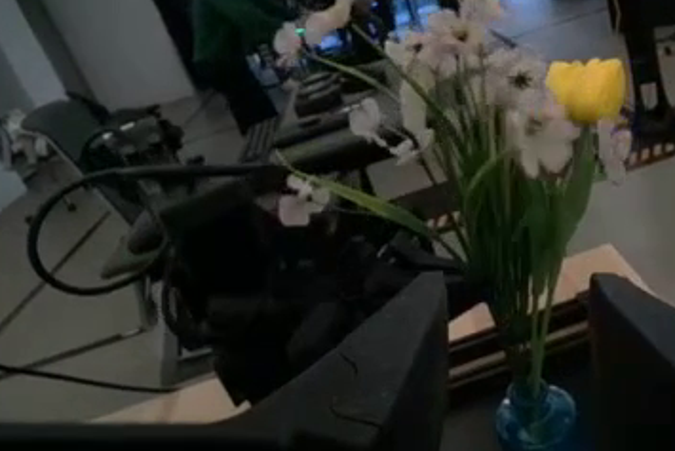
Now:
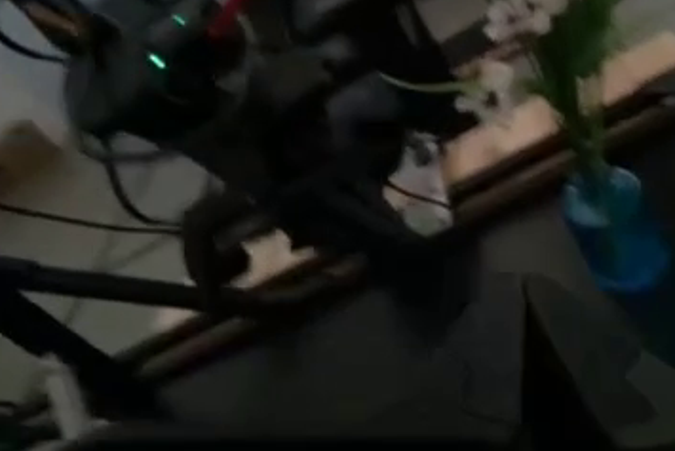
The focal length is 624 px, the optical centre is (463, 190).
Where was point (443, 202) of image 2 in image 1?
hidden
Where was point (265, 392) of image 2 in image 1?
out of view
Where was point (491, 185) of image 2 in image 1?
hidden
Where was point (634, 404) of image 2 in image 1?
on the gripper
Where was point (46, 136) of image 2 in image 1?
out of view
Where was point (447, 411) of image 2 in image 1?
on the gripper
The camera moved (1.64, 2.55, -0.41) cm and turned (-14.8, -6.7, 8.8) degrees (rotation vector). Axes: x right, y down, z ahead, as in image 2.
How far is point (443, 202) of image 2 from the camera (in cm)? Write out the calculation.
In image 1: hidden, so can't triangulate
Depth ≈ 67.2 cm
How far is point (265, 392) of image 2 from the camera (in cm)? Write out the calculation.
In image 1: out of view, so can't triangulate
Depth ≈ 61.6 cm
